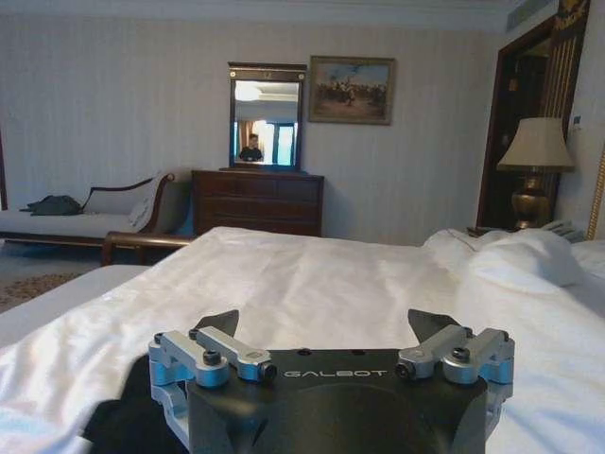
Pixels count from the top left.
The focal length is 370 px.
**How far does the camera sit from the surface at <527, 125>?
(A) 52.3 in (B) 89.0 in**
(B)

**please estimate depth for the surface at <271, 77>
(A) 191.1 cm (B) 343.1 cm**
(B)

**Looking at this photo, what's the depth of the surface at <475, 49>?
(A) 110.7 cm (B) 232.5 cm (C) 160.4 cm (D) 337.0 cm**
(D)

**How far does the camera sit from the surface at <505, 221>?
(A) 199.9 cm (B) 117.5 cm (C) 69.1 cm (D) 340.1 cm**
(D)

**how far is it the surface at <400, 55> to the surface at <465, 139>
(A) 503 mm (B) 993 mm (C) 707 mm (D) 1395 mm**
(B)

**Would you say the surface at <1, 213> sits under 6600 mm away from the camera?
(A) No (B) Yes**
(B)

